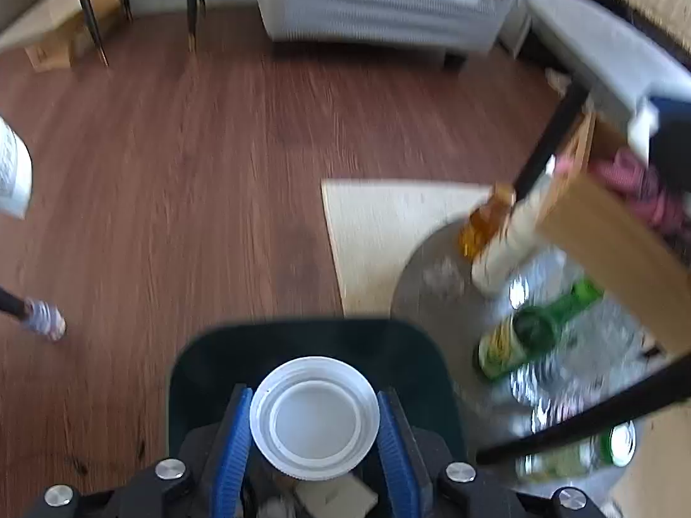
If the camera were focused on the white lid, would switching to the green bottle near (532, 325) mean focusing farther away? -> Yes
Which side of the green bottle near (532, 325) would you tap to send it away from the middle of the picture, right or left? -> Left
From the camera's viewpoint, would 'go left of the green bottle near (532, 325)' be a good hint for finding the white lid? -> Yes
If the white lid were picked up and set down right beside the green bottle near (532, 325), would it have moved mostly toward the camera or away from the camera? -> Away from the camera
